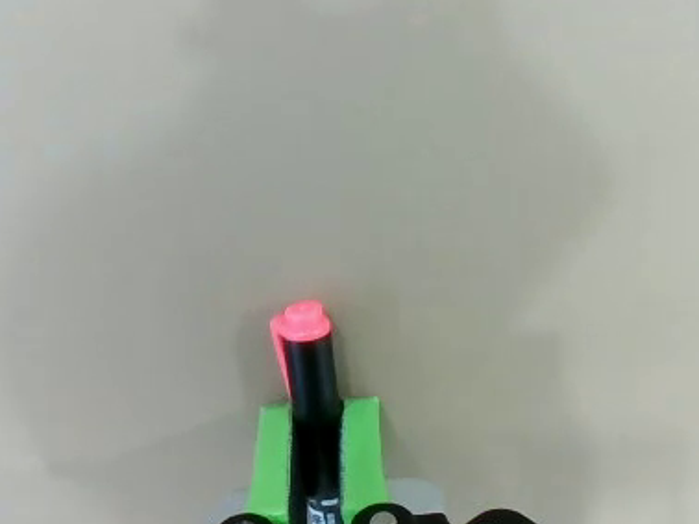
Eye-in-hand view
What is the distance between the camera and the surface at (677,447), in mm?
169 mm.
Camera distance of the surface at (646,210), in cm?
14.3 cm.
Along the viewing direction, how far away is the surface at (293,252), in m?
0.144 m.
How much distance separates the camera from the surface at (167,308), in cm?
14.7 cm.
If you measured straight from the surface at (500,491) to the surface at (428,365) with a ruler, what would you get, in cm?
4.6 cm.
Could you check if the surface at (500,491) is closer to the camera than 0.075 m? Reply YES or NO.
NO.
